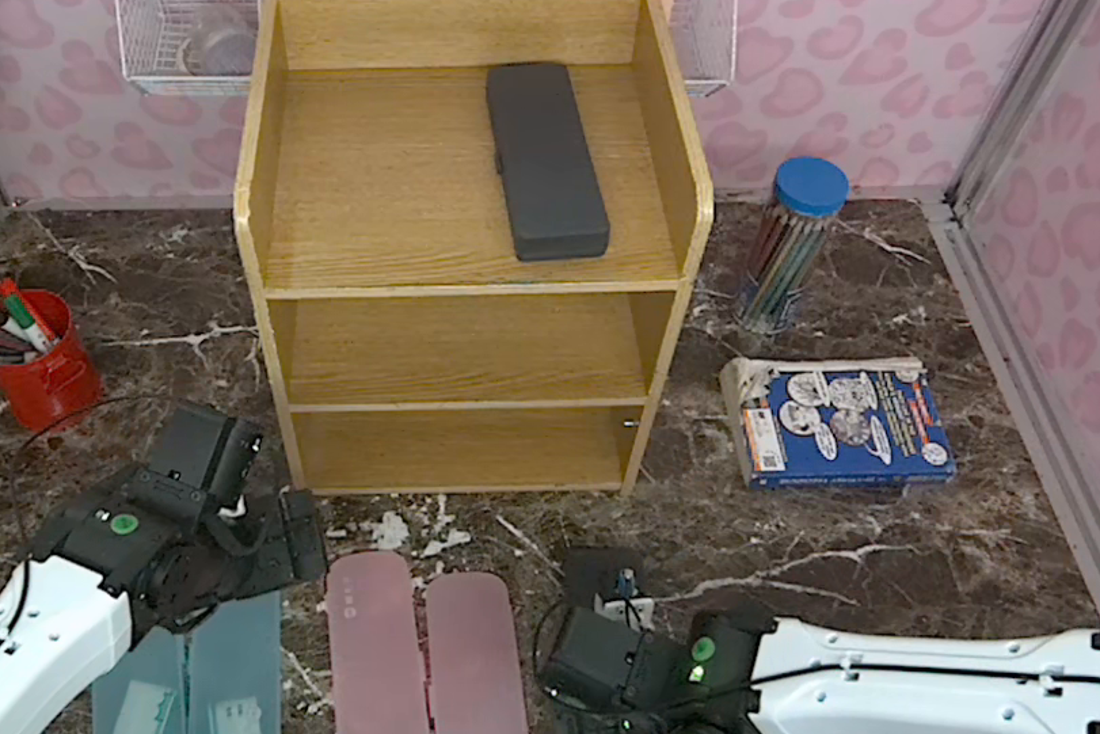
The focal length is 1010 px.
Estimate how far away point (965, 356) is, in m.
1.09
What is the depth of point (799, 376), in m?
1.03
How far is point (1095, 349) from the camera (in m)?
1.06
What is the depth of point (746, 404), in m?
1.01
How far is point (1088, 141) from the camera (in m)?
1.07
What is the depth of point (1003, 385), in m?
1.08
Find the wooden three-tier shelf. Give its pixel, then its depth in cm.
(418, 354), 88.6 cm
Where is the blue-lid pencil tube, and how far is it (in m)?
(811, 191), 0.964 m
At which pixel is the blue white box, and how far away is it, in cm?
(794, 421), 100.1 cm
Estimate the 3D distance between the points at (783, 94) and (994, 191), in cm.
30.8
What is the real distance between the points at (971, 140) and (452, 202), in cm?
76.6
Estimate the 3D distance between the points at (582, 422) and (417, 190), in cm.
33.7
